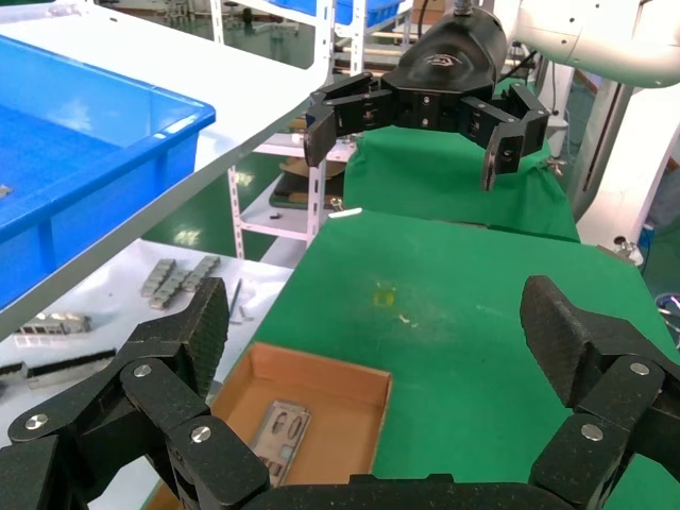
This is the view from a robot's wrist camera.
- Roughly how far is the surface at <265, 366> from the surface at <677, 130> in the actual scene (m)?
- They're about 1.761 m apart.
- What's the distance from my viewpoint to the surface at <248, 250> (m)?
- That's 2.227 m.
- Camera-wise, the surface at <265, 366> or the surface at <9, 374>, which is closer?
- It looks like the surface at <265, 366> is nearer.
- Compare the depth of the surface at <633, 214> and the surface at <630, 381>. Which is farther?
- The surface at <633, 214> is more distant.
